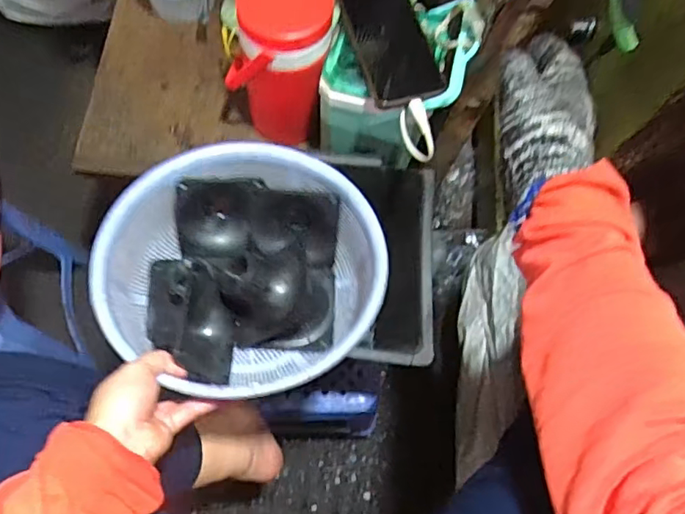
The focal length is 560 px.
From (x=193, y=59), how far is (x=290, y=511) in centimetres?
77.6

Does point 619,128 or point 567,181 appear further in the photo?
point 619,128

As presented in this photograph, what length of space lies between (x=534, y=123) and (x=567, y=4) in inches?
19.06

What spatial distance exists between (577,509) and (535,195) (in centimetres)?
20.6

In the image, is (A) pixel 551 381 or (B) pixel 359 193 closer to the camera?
(A) pixel 551 381

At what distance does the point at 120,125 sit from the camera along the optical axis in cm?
74.8

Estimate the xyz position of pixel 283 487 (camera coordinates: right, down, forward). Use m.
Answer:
(-0.109, 0.418, 1.011)

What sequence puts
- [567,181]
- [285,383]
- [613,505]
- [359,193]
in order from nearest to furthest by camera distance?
[613,505], [567,181], [285,383], [359,193]

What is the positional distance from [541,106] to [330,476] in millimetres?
809

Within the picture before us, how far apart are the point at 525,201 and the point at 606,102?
1.400 feet

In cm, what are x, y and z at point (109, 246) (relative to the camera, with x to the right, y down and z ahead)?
(-21.8, -1.0, 50.6)

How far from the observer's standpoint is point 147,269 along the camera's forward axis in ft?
1.878

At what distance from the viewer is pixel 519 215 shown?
0.424 m

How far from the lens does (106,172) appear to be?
0.728 m

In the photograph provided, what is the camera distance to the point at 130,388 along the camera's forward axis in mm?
416

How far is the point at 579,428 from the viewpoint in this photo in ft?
1.125

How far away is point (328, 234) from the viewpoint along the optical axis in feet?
1.922

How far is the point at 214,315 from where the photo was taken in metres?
0.538

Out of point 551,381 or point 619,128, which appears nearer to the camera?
point 551,381

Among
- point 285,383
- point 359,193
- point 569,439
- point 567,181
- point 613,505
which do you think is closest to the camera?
point 613,505

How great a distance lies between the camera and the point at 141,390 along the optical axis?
419mm

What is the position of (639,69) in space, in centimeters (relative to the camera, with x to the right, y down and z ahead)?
(35.4, -22.5, 69.7)
